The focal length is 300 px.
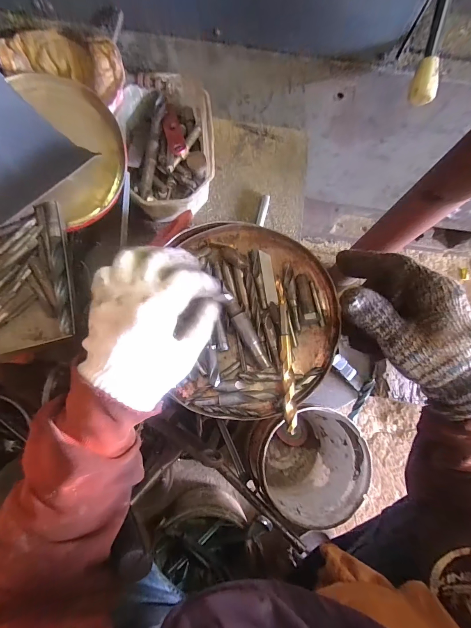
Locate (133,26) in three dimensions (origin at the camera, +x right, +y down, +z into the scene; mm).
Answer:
(-122, -332, 382)

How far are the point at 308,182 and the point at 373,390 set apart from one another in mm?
425

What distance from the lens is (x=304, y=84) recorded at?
420 millimetres

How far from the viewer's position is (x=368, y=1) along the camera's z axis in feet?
1.126

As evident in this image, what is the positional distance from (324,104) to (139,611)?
0.661 metres

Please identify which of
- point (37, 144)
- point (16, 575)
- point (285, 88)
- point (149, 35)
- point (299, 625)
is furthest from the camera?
point (285, 88)

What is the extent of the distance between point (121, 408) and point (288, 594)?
243 millimetres

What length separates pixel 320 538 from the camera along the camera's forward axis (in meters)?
0.585

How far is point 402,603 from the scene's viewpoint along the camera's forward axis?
0.823 feet

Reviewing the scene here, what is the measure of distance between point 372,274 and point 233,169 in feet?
0.883

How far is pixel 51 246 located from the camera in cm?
31.4

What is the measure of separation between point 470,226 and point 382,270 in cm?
52.8

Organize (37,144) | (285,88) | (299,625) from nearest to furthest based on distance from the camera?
(299,625)
(37,144)
(285,88)

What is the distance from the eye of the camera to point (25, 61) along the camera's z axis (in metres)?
0.375

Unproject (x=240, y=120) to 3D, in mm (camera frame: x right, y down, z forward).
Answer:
(4, -277, 471)

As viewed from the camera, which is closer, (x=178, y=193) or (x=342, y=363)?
(x=178, y=193)

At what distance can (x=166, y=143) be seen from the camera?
0.431m

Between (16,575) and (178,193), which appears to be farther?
(178,193)

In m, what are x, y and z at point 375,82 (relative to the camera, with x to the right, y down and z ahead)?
(0.169, -0.279, 0.410)

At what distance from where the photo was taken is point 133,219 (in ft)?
1.407

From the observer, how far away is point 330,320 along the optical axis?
0.319 metres

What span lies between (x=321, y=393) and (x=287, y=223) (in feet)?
1.196

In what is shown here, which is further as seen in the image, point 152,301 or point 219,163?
point 219,163
